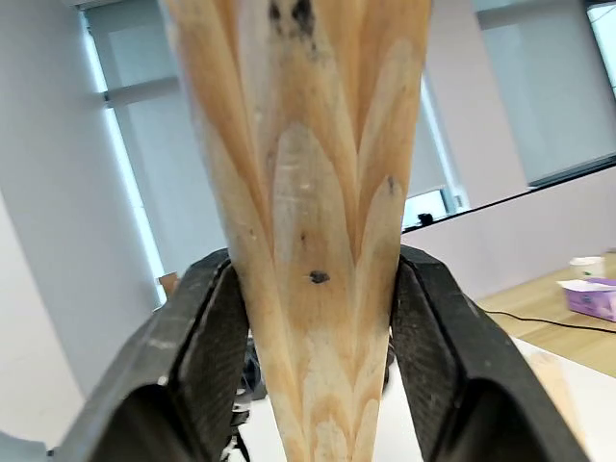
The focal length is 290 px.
Does the spot at (396, 293) or the leg at (308, 144) sit farther from the camera?
[A] the spot at (396, 293)
[B] the leg at (308, 144)
[A] the spot at (396, 293)
How far away does the spot at (369, 318) sit from the point where this was shot?
[A] 4.2 centimeters
[B] 27.4 centimeters
[C] 14.7 centimeters
[D] 7.9 centimeters
[D] 7.9 centimeters
Is the distance from the camera to the spot at (359, 371) greater than the distance to the spot at (188, 293)?
[A] Yes
[B] No
[A] Yes
Determine whether the spot at (364, 244) is located at a distance greater than 20 centimeters from the camera.
[A] Yes
[B] No
[B] No
I'm checking: the spot at (286, 301) further than 20 centimeters from the camera?
[A] No
[B] Yes
[A] No
What's the camera depth reading for the spot at (261, 279)?
[A] 7.2 centimeters
[B] 1.1 centimeters
[C] 3.8 centimeters
[D] 2.0 centimeters
[A] 7.2 centimeters
If you stretched a string from the spot at (364, 244) straight to the leg at (308, 144), how long would it be?
2.6 centimeters
